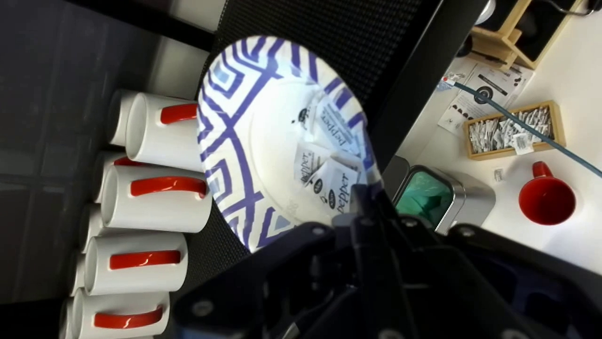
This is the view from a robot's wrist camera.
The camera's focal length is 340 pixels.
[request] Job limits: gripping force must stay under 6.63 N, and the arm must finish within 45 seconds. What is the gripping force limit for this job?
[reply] 6.63 N
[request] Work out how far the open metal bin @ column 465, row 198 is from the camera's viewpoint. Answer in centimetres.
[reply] 68.7cm
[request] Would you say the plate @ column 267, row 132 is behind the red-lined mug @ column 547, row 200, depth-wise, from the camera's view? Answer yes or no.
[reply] no
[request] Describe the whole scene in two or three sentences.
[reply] A patterned plate with a few small paper packets on it is in the middle, next to a row of mugs on a dark surface. On the right is a pale counter with a metal bin, a wooden box full of packets and another mug. Black gripper parts cover the bottom of the view.
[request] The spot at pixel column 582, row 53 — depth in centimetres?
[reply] 70.7cm
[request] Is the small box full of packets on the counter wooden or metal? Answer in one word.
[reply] Wooden
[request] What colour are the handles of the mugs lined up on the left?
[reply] Red
